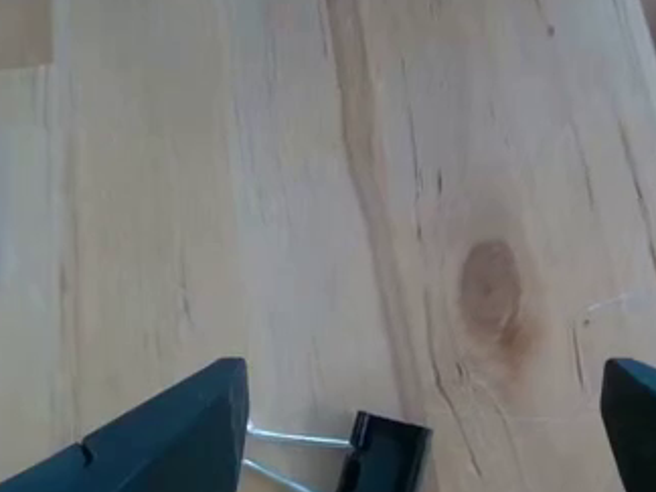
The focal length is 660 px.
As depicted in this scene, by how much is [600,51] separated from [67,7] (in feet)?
0.547

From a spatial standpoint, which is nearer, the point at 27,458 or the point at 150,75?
the point at 27,458

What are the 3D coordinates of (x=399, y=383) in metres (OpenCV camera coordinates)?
(0.019, 0.036, 0.171)

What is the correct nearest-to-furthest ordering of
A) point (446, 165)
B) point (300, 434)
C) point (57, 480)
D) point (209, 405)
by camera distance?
point (57, 480) < point (209, 405) < point (300, 434) < point (446, 165)

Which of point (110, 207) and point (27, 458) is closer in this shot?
point (27, 458)

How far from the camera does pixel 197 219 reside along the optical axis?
18.9 cm

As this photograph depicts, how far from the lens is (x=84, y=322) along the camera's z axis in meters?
0.180

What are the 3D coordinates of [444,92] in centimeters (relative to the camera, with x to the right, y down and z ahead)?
(3.5, -4.6, 19.8)

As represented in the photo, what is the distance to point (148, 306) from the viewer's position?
181 mm

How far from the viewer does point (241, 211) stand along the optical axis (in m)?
0.189

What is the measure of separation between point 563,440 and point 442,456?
0.032 m

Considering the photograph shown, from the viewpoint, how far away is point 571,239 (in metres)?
0.181

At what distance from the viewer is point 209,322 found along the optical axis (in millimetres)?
179

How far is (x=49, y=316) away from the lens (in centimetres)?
18.2

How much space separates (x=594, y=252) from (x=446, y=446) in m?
0.068

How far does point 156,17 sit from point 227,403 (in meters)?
0.156

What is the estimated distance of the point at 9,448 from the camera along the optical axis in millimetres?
170

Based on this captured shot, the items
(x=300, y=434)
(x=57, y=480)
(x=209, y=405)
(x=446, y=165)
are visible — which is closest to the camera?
(x=57, y=480)

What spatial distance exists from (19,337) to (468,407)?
4.77 inches

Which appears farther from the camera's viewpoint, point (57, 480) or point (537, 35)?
point (537, 35)

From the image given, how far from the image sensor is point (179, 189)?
7.56 inches

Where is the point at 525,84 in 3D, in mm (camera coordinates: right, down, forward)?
(60, -49, 197)

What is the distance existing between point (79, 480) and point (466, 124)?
0.512 feet
